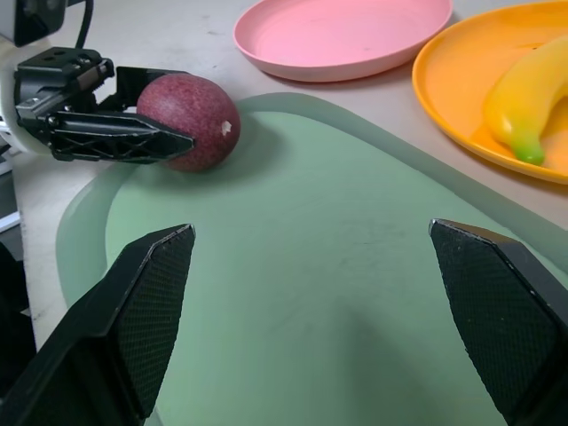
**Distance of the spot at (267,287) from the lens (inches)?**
About 7.1 in.

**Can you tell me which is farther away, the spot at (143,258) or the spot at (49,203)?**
The spot at (49,203).

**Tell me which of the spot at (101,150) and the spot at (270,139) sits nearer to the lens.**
The spot at (101,150).

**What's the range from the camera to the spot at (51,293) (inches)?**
About 7.9 in.

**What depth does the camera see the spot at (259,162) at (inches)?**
About 9.5 in.

